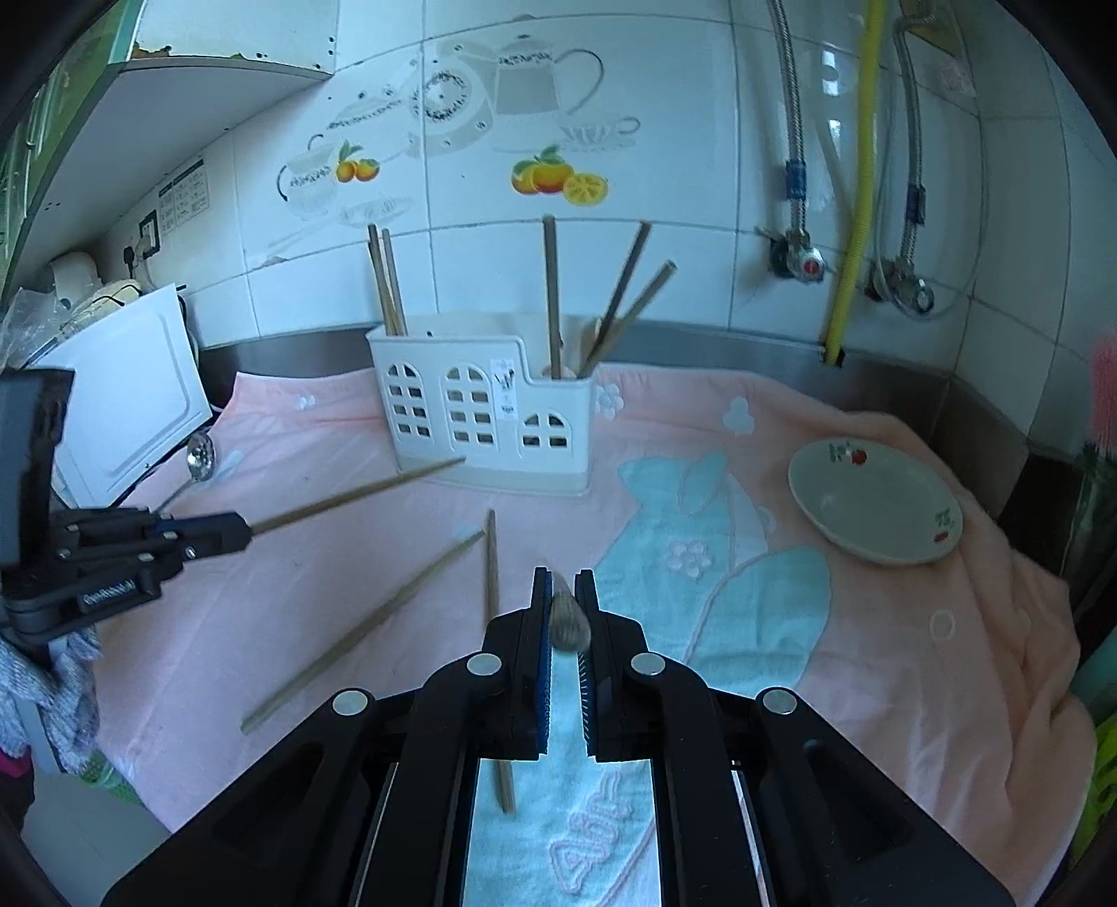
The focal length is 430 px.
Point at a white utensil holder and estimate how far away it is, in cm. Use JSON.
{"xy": [482, 412], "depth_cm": 34.1}
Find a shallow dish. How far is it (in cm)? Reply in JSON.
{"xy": [875, 505], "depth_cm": 32.5}
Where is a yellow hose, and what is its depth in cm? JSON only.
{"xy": [863, 188], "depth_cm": 26.2}
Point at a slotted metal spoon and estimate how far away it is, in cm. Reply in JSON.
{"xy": [195, 460], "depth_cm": 40.5}
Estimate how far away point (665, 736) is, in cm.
5.5
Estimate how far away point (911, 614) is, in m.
0.229
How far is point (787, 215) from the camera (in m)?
0.330
